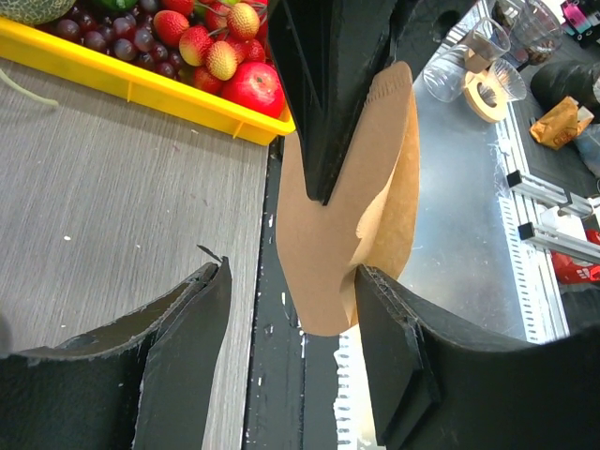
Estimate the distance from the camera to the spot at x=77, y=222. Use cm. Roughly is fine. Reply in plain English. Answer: Roughly 35 cm.
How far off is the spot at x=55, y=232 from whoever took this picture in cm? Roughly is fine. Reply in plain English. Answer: Estimated at 34 cm.
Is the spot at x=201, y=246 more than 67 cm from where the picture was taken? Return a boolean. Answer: False
